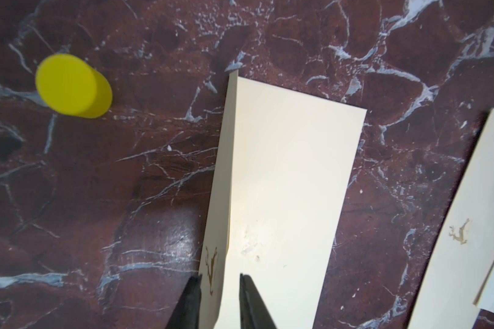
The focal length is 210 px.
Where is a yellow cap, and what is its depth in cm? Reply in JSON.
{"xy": [73, 85], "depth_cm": 9.4}
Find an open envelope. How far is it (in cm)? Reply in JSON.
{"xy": [284, 191], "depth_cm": 15.4}
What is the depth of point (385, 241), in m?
0.186
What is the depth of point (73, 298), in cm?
13.3
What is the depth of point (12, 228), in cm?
11.9
